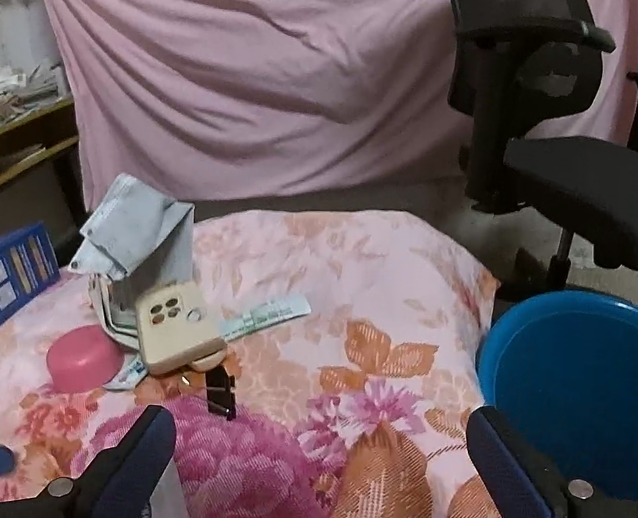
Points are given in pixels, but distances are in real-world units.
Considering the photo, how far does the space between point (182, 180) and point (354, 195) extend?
543 millimetres

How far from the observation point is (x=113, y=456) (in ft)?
0.230

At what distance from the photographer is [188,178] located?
1112 millimetres

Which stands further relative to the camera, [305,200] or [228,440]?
[305,200]

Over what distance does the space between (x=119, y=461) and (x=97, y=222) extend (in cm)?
21.8

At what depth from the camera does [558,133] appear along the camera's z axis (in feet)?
2.794

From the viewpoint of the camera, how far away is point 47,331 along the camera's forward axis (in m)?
0.253

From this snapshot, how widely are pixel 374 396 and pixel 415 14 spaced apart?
95.9 cm

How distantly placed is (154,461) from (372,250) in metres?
0.244

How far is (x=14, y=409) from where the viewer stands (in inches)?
6.90

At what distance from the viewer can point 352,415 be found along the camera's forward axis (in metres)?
0.169

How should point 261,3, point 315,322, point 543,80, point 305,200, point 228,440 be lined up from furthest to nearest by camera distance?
point 305,200
point 261,3
point 543,80
point 315,322
point 228,440

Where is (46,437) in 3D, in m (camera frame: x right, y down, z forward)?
(-0.159, 0.097, 0.155)

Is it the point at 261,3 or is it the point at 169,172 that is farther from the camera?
the point at 169,172

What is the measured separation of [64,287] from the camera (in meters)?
0.332

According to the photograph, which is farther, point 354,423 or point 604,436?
point 604,436

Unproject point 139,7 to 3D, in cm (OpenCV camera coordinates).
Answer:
(-53.3, -78.7, 85.5)

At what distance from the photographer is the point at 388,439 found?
0.153 meters

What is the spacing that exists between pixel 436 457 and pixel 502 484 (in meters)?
0.071

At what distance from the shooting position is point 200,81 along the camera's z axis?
973mm

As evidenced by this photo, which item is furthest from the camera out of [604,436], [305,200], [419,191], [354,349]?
[305,200]

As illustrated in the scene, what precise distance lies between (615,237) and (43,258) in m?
0.664

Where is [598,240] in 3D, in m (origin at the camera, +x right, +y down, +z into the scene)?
(0.337, -0.034, 0.363)
